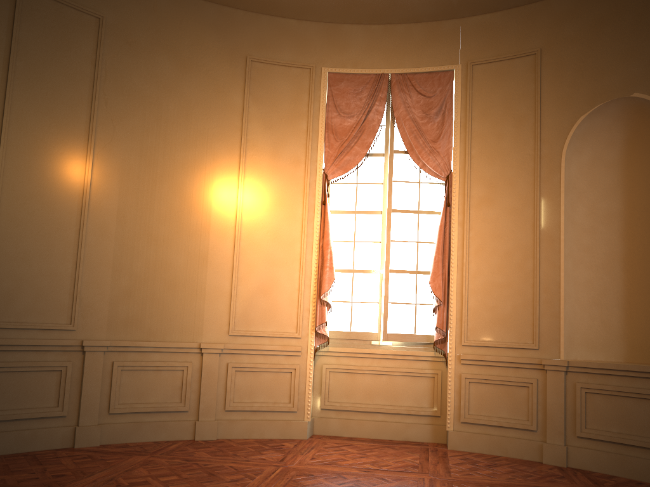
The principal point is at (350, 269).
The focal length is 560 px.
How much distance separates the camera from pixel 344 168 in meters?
5.76

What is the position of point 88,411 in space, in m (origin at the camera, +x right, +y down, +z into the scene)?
(-2.21, 1.20, 4.75)

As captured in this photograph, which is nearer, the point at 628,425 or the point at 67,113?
the point at 628,425

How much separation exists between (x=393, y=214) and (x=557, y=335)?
6.45ft

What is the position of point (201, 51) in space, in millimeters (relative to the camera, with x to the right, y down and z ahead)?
(-1470, -2144, 5537)

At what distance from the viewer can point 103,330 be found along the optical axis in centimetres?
490

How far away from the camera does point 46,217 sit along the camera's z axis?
15.3 feet

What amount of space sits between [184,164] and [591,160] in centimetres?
382

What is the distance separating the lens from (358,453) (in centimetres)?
490

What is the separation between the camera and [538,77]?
527 cm

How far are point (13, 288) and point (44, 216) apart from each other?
63cm

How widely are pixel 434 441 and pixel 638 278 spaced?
242 centimetres

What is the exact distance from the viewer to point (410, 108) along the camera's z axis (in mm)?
5759

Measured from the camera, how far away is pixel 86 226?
15.9ft

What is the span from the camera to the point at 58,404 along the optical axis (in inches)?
183

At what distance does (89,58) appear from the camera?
496 centimetres

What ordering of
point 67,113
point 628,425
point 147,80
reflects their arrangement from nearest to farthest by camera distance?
point 628,425 → point 67,113 → point 147,80

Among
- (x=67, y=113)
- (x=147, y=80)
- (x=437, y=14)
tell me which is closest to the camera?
(x=67, y=113)

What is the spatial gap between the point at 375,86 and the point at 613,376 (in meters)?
3.57

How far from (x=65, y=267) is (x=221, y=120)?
2.01 meters

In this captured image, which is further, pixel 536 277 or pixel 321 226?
pixel 321 226

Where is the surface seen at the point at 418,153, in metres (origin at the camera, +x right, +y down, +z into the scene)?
(0.68, -1.16, 5.63)
